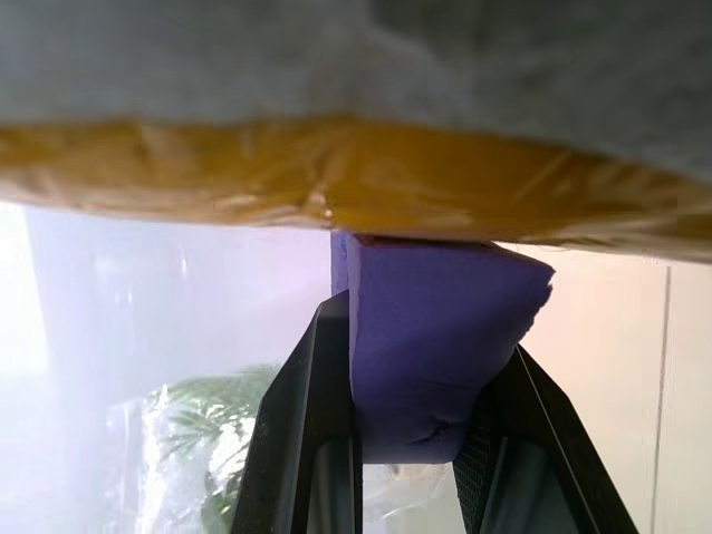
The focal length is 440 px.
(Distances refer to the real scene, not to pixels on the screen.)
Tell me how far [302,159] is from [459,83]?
0.74 inches

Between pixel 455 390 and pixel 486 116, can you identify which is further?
pixel 455 390

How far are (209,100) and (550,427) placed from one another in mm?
62

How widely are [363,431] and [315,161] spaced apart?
0.043 meters

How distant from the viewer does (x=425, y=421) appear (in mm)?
70

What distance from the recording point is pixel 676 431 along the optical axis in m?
0.253

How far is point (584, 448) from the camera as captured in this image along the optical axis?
6.1 centimetres

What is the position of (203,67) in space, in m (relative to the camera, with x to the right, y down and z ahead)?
(-0.015, -0.020, 0.044)

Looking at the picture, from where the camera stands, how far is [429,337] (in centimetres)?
6.1

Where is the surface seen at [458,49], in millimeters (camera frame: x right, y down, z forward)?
(10, -22, 44)

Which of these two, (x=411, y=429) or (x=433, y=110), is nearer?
(x=433, y=110)

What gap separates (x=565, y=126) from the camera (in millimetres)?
47

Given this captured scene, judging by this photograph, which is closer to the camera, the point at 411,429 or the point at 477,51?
the point at 477,51

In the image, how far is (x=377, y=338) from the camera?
0.198 ft

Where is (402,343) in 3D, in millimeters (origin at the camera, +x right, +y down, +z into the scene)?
(6, 11, 61)

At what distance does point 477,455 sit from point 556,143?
0.048 meters

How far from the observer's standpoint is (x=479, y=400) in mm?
70

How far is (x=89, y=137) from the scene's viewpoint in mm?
48

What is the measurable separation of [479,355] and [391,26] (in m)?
0.044

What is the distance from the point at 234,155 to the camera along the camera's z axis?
0.050m
